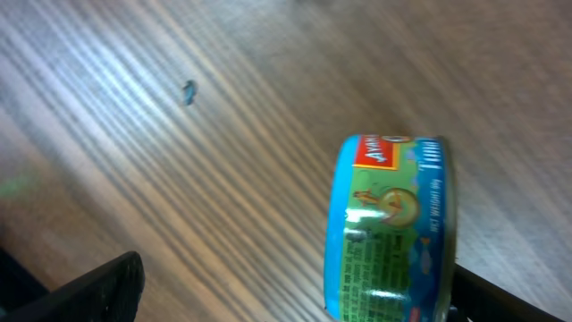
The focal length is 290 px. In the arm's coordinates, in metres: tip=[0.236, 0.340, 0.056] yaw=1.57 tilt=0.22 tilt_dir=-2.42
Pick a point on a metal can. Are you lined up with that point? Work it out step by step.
Metal can: pixel (391, 220)
Spot straight below the gripper: (301, 193)
Error right in the picture ≈ 0.030 m
Error up in the picture ≈ 0.024 m (as if seen from straight overhead; perspective puts the point's pixel below the landing spot)
Picture right, in the arm's axes = (cos(yaw), sin(yaw)) = (cos(1.57), sin(1.57)) = (0.001, 1.000)
Picture up, in the arm's axes = (-sin(yaw), cos(yaw)) = (-1.000, 0.001)
Move = error right × picture right + error up × picture up = 0.030 × (0.001, 1.000) + 0.024 × (-1.000, 0.001) = (-0.024, 0.030) m
Goal = tip + move = (0.236, 0.340) + (-0.024, 0.030) = (0.212, 0.370) m
Length of the move = √((-0.024)² + 0.030²) = 0.038 m
Lined up (within 0.02 m)? 0.038 ≥ 0.02, so no
